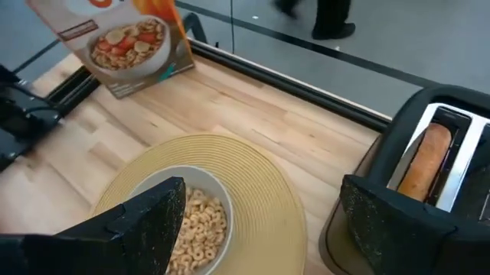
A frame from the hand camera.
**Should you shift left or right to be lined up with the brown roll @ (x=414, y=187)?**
Right

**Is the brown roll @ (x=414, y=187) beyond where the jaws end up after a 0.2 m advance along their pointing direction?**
No

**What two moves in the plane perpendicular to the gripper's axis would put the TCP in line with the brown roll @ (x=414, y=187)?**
0.143 m to the right, 0.062 m down

